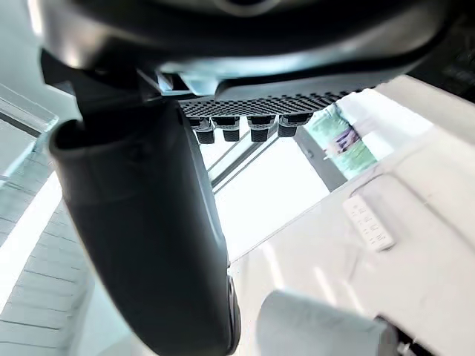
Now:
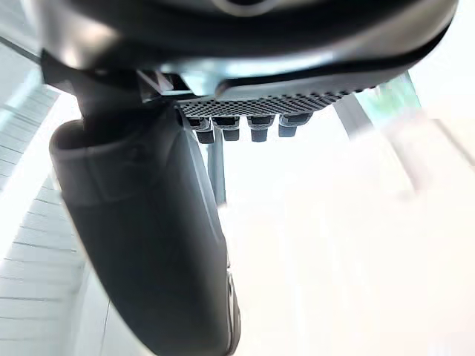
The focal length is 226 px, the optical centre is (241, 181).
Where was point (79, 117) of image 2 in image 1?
on the gripper
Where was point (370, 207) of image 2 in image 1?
[347, 250]
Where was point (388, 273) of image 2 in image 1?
[371, 316]
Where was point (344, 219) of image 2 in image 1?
[324, 264]
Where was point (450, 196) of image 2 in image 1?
[413, 236]
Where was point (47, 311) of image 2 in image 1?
out of view
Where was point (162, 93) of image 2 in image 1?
on the gripper
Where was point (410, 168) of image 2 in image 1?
[376, 212]
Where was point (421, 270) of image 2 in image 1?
[400, 310]
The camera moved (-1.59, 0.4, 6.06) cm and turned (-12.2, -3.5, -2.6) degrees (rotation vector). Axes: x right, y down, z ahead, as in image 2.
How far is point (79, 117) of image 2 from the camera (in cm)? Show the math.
In image 1: it moves with the camera, so can't triangulate
Depth ≈ 4.9 cm
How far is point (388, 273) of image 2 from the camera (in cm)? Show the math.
In image 1: (371, 316)
Lens distortion: small
With the camera's turn undone = (371, 316) rotated by (12.2, 3.5, 2.6) degrees = (371, 266)
Shift in x = 371 − 388 = -17 px
Pixels from centre = 371 − 241 = 130 px
Depth = (focal length × move right − pixels from centre × move ahead) / shift = (226 × (-1.59) − 130 × 6.06) / (-17) = (-359.34 − 787.8) / (-17) = -1147.14 / (-17) = 67.5 cm
